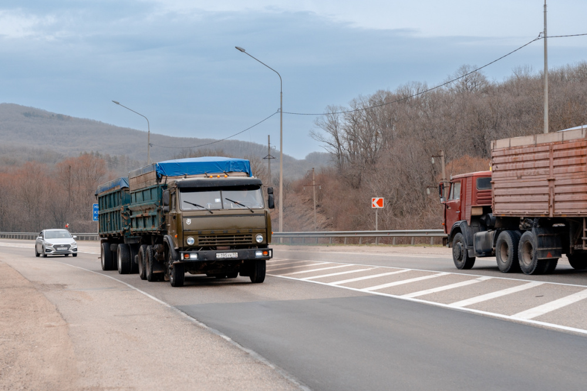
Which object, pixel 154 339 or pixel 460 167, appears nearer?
pixel 154 339

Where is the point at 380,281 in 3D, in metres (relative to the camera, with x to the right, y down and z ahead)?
(2.08, 2.05, 15.78)

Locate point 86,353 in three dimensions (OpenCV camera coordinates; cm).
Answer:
(-248, 189, 793)

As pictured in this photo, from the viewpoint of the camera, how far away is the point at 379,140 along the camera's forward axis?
254ft

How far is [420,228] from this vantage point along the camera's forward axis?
46.7 m

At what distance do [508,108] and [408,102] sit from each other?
49.6ft

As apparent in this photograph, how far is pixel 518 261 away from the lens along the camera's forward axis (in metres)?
15.9

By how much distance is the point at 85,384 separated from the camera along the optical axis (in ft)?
21.0

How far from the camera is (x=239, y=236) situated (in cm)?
1529

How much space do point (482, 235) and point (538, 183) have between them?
105 inches

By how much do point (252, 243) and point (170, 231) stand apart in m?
2.03

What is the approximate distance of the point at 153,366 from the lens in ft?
23.5

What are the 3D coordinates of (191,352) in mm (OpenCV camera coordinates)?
(-1204, 1856, 7832)

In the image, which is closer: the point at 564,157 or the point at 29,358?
the point at 29,358

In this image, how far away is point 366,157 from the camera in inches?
3140

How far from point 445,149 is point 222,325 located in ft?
188

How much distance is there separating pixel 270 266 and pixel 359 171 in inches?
2250

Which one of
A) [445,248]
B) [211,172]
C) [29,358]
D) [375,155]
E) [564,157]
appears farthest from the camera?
[375,155]

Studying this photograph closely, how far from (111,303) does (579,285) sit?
921 centimetres

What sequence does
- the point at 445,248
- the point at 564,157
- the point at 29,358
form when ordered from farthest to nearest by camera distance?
the point at 445,248 > the point at 564,157 > the point at 29,358

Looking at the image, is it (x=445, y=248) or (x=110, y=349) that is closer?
(x=110, y=349)

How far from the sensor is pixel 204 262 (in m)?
15.5

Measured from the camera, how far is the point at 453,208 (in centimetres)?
1895
